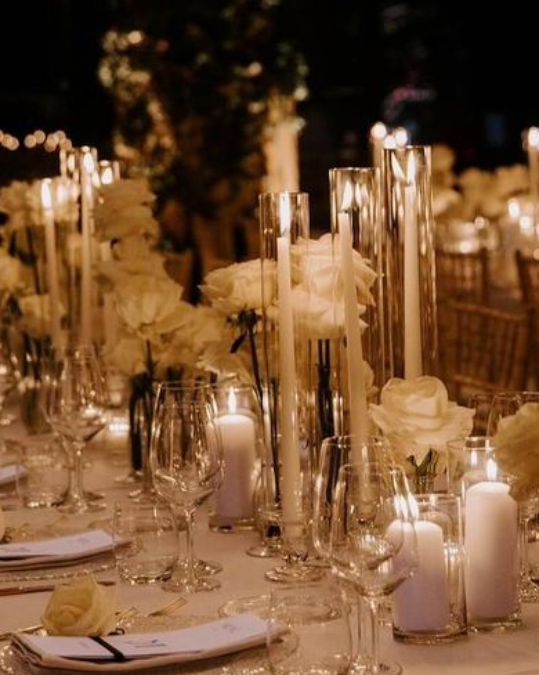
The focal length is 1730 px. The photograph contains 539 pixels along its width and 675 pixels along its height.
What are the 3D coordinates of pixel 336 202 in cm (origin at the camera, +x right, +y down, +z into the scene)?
(9, -19, 244)

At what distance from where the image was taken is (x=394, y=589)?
193 centimetres

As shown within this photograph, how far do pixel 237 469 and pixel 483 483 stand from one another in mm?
674

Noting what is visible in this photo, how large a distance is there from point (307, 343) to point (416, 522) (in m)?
0.61

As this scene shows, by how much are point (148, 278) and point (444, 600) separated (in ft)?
3.19

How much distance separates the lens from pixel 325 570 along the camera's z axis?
7.70 feet

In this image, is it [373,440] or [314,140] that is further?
[314,140]

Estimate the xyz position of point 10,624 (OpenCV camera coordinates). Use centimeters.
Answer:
(-33, 37, 221)

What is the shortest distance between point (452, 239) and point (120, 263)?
15.8ft

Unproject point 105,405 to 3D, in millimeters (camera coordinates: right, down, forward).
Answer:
(-270, 113, 2836)

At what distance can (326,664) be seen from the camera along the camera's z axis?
1917mm

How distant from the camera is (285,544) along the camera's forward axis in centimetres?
242

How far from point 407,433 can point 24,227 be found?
1898mm

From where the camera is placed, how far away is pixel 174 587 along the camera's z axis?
91.4 inches

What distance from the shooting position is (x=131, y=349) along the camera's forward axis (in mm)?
2844

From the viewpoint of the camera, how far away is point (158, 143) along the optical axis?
1017cm

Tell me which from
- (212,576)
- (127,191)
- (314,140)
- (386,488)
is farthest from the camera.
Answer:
(314,140)

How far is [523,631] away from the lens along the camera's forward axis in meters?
2.07

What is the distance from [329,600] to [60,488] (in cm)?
91

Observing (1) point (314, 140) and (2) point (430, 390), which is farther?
(1) point (314, 140)

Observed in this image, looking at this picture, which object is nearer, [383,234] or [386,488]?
[386,488]

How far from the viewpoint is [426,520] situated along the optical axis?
2027 mm

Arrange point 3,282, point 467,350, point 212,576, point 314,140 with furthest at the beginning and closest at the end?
1. point 314,140
2. point 467,350
3. point 3,282
4. point 212,576
